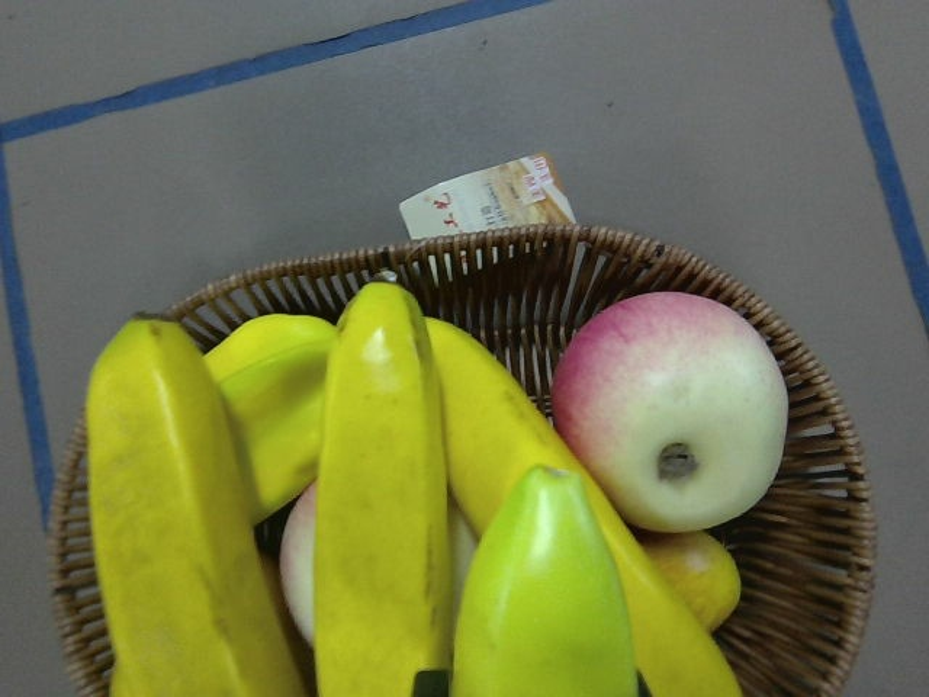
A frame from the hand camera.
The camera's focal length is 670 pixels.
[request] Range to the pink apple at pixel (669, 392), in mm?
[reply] The camera is 209 mm from the pink apple at pixel (669, 392).
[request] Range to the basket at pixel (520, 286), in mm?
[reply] The camera is 277 mm from the basket at pixel (520, 286).
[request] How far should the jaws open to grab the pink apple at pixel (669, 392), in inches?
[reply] Best guess: 2.8 in.
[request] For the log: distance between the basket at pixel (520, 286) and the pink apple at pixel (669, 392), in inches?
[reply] Roughly 3.5 in in a straight line.
